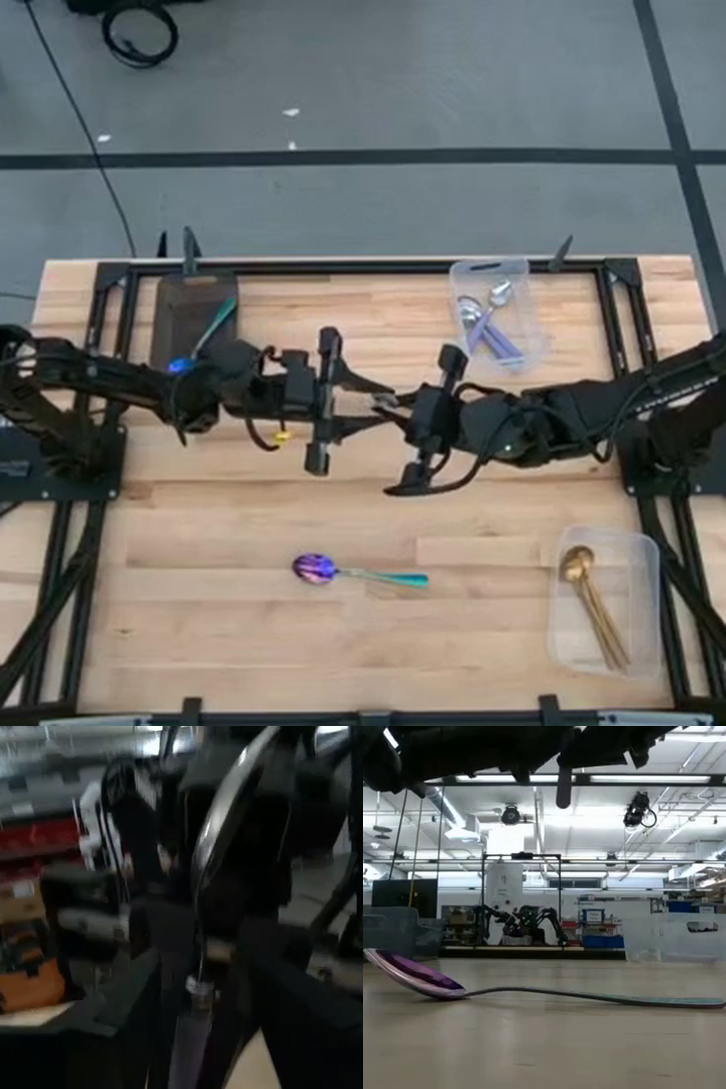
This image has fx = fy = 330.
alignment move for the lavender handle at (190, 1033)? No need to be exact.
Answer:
Translate 0in to the left and 1in down.
